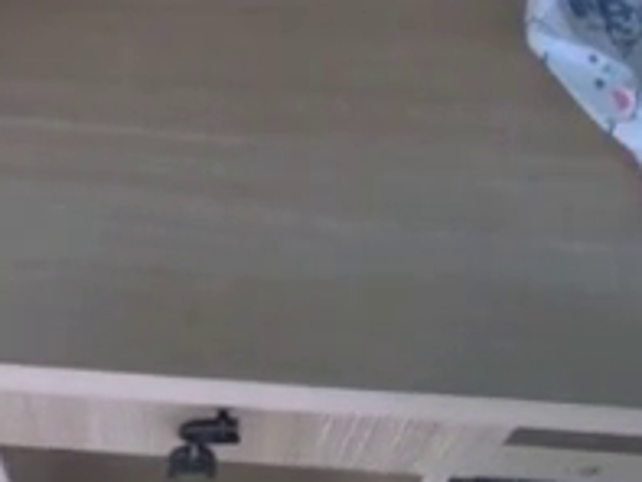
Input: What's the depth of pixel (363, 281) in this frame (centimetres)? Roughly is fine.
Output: Maybe 50 cm.
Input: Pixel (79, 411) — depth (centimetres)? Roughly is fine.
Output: Roughly 53 cm from the viewpoint.
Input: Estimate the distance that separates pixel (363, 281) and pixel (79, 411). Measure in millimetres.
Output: Best guess: 156 mm.
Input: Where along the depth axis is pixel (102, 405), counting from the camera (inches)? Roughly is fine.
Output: The camera is 21 in from pixel (102, 405).
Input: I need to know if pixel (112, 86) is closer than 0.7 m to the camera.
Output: yes
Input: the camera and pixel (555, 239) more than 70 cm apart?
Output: no
